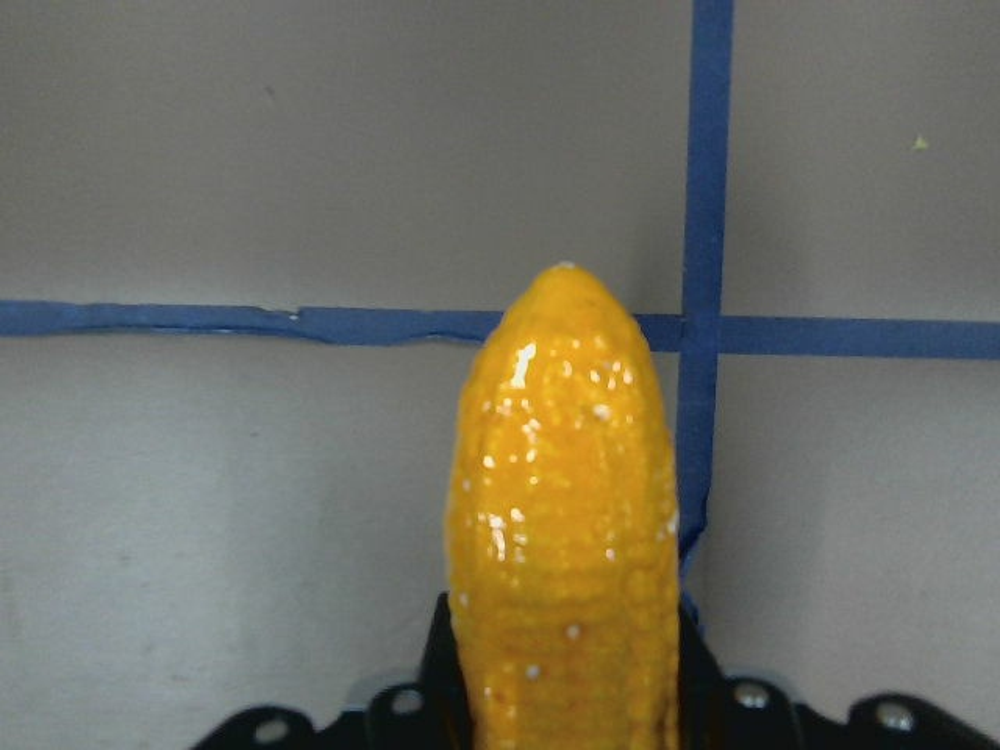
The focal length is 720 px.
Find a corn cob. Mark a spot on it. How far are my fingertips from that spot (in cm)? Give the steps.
Where the fingertips would meet: at (558, 641), depth ~ 16.0 cm
Corn cob: at (560, 524), depth ~ 12.1 cm
Ahead = object depth - fingertip depth = 12.1 - 16.0 = -3.9 cm
Right of the fingertips ~ -0.2 cm
Down from the fingertips ~ -3.4 cm
Straight-line distance = sqrt(ahead**2 + right**2 + down**2) = sqrt((-3.9)**2 + (-0.2)**2 + (-3.4)**2) = 5.2 cm
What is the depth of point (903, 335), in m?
0.175
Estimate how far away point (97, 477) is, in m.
0.189
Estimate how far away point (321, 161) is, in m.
0.175
